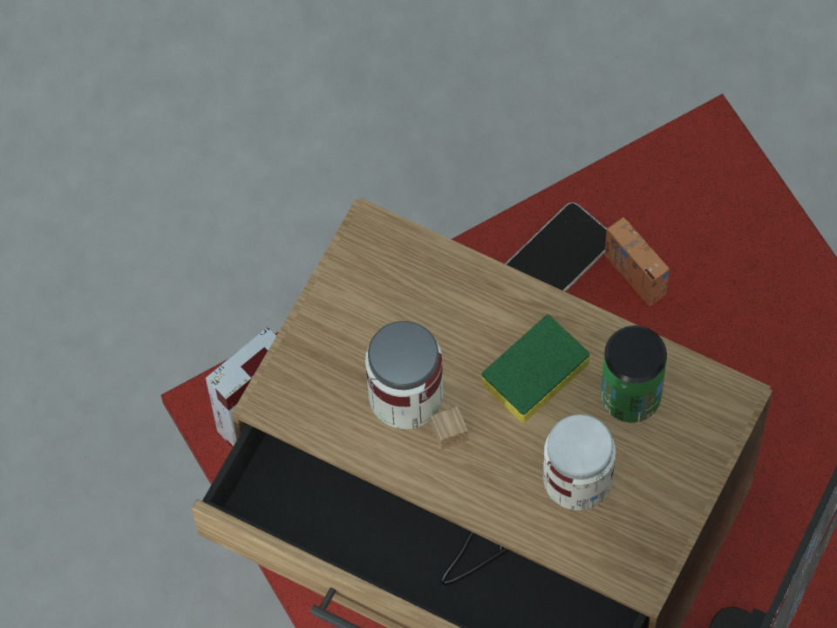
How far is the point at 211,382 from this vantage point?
3.591m

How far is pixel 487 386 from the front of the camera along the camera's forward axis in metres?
3.425

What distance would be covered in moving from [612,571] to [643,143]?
72.8 cm

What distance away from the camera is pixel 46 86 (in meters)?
4.628

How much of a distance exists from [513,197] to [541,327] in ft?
3.688

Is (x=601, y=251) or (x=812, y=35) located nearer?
(x=601, y=251)

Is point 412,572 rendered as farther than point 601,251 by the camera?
No

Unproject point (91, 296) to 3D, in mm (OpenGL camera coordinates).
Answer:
(-466, 25, -4493)

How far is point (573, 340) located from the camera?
342.4 cm

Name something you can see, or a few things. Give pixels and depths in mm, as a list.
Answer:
- can (633, 373): 3309 mm

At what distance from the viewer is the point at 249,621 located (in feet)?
14.096

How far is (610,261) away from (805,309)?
0.792 ft

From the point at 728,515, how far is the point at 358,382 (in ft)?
1.539

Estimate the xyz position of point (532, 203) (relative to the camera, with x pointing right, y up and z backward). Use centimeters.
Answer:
(13.9, 13.5, -386.1)

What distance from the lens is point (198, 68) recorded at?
4.634 meters

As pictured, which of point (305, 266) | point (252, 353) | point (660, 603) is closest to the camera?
point (660, 603)

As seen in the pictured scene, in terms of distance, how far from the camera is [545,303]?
3476mm

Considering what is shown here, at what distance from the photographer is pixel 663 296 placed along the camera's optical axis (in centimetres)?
380.4
